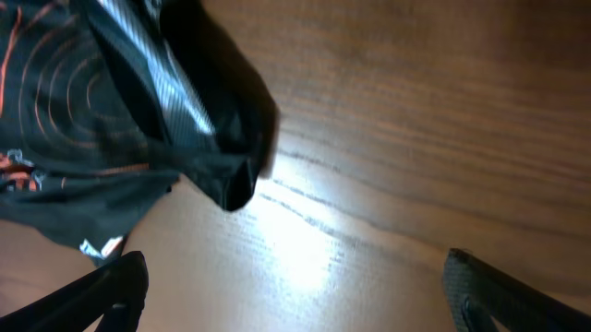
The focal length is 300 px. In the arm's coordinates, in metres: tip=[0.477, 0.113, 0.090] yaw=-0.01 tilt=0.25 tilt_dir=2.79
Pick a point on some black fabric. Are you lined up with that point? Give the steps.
Black fabric: pixel (93, 160)
Going straight down, the gripper lands at: (332, 167)
Gap right in the image: about -0.150 m
Gap up in the image: about 0.000 m
Image right, in the arm's axes = (cos(yaw), sin(yaw)) = (cos(-0.01), sin(-0.01)) = (1.000, -0.010)
Image up, in the arm's axes = (-sin(yaw), cos(yaw)) = (0.010, 1.000)
Move = gap right * image right + gap up * image up = -0.150 * (1.000, -0.010) + 0.000 * (0.010, 1.000) = (-0.150, 0.002) m
New position = tip + move = (0.477, 0.113) + (-0.150, 0.002) = (0.327, 0.115) m
Length of the move = sqrt((-0.150)^2 + 0.002^2) = 0.150 m
Lined up (within 0.02 m)? 0.150 >= 0.02, so no
